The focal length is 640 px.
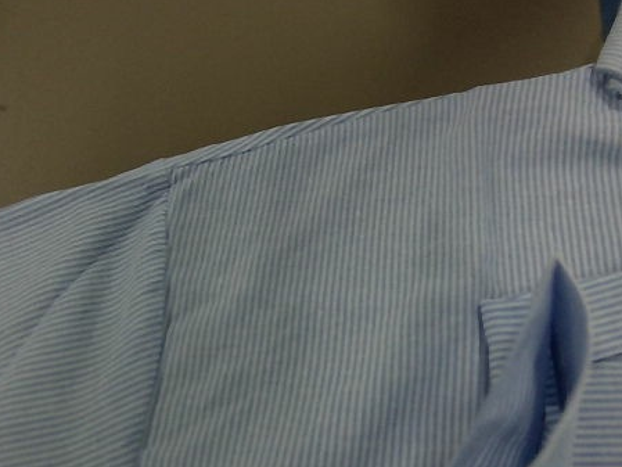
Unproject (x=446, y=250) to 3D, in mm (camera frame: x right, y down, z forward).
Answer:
(48, 6, 226)

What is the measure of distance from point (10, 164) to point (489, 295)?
0.212 meters

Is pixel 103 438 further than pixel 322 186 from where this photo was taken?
No

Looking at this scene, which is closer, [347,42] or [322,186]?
[322,186]

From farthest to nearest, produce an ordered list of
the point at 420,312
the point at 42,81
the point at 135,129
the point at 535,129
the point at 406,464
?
1. the point at 42,81
2. the point at 135,129
3. the point at 535,129
4. the point at 420,312
5. the point at 406,464

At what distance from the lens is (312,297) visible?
0.227 metres

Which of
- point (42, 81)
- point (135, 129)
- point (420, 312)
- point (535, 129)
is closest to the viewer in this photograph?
point (420, 312)

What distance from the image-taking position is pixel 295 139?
10.28 inches

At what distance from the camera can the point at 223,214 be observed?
0.251m

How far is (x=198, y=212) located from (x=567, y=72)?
0.516 feet

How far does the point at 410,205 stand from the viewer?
0.240 m

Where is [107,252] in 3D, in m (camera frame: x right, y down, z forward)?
(-0.080, 0.008, 0.249)

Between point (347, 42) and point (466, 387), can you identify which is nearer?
point (466, 387)

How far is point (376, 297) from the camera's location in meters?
0.223

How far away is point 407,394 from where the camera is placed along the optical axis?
20.3cm

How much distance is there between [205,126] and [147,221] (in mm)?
51

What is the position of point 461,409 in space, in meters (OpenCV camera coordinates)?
(0.047, 0.054, 0.199)

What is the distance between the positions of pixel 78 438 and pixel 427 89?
0.620 ft

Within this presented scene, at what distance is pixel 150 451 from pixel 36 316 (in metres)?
0.072

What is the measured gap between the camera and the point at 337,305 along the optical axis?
0.224 m

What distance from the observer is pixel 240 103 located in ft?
0.920

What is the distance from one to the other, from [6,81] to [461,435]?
10.43 inches

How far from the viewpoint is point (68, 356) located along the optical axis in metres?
0.229
